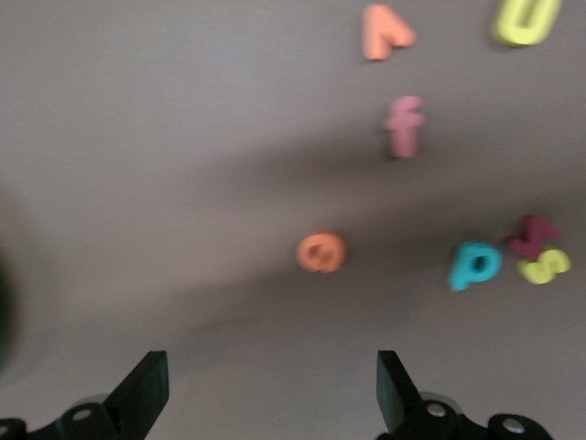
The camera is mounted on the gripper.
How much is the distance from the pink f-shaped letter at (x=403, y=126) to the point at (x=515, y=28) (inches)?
Somewhere around 2.9 in.
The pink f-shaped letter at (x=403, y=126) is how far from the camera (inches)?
Somewhere near 7.7 in.
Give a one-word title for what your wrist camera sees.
Letters
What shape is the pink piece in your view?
A lowercase f
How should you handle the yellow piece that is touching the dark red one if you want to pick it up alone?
Nudge it away from the dark red piece first, then grip it gently by its sides.
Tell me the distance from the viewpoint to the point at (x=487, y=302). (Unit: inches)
The depth is 9.2 in.
